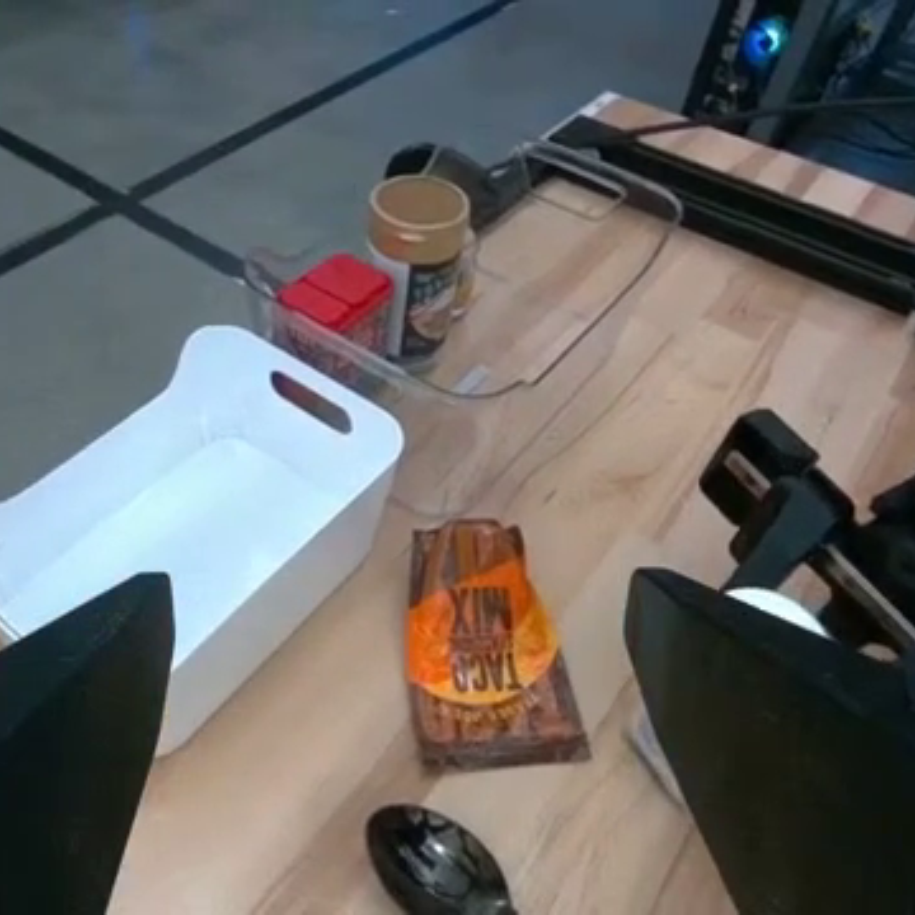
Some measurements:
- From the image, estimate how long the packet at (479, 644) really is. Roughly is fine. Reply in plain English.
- 0.12 meters.
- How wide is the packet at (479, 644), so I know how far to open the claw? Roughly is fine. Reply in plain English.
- About 0.08 meters across.
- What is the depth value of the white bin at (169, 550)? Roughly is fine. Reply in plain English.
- 0.45 meters from the camera.
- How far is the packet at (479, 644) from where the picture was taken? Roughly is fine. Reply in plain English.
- It's 0.41 meters away.
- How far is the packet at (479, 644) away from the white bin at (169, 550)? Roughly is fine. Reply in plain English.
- I'd say 0.17 meters.
